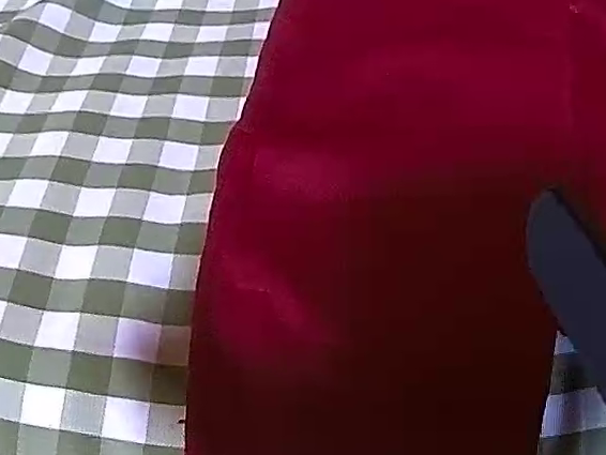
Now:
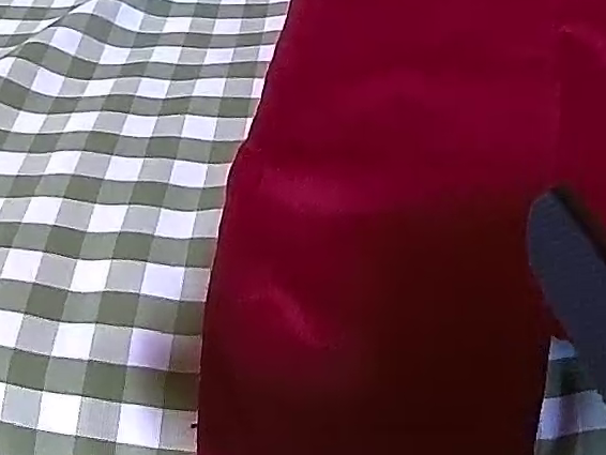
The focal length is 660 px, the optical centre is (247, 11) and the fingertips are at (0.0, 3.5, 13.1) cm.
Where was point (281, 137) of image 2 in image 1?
[276, 117]
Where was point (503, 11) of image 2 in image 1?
out of view
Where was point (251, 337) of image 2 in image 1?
[242, 329]
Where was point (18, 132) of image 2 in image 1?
[5, 112]
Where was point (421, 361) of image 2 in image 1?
[422, 356]
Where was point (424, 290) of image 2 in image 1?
[426, 281]
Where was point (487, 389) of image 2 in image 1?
[491, 383]
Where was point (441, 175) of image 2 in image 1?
[444, 158]
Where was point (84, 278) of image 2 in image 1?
[69, 265]
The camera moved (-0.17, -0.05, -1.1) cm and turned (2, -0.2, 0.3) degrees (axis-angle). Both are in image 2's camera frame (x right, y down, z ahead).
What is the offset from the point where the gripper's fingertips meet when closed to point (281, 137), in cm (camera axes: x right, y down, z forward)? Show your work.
Same point in image 1: (276, 117)
Lens distortion: small
Without the rotation = (276, 117) rotated by (-2, 0.2, -0.3) degrees = (279, 141)
Parallax in y = 141 - 137 = 4 px, too small to triangulate
Depth by eye ~ 24.1 cm
Right of the camera = (x - centre x) * depth / focal length = (281 - 247) * 24.1 / 660 = 1.2 cm
Down from the camera = (y - centre y) * depth / focal length = (137 - 11) * 24.1 / 660 = 4.6 cm
From the fingertips = (right, down, depth) - fingertips = (1.2, 4.6, 24.1) - (0.0, 3.5, 13.1) = (1.2, 1.1, 11.0) cm
Would the fingertips close on that exact spot? no
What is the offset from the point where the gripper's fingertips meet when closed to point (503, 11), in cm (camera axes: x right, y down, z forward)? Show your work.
Same point in image 1: out of view, so can't triangulate
Depth by eye ~ 25.8 cm
Right of the camera ~ 10.6 cm
Down from the camera ~ 0.0 cm
From the fingertips = (right, down, depth) - fingertips = (10.6, 0.0, 25.8) - (0.0, 3.5, 13.1) = (10.6, -3.5, 12.7) cm
Would the fingertips close on that exact spot? no
